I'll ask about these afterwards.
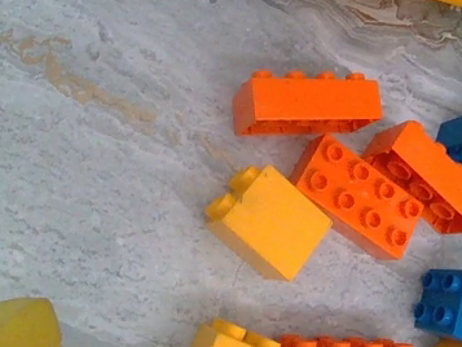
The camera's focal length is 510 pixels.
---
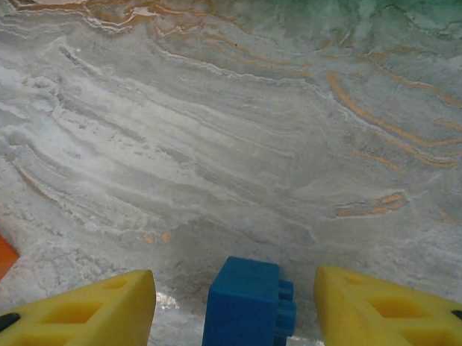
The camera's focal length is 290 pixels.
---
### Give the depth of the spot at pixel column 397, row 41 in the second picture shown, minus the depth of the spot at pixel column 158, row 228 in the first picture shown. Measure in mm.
-129 mm

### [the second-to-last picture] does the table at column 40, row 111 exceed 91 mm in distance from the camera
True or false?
true

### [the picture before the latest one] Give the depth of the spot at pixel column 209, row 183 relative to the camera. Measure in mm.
238 mm

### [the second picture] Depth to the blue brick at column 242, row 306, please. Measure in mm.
78 mm

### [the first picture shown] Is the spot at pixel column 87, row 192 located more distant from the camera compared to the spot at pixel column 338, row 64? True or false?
false

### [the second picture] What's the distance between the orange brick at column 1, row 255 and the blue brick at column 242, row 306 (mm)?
108 mm

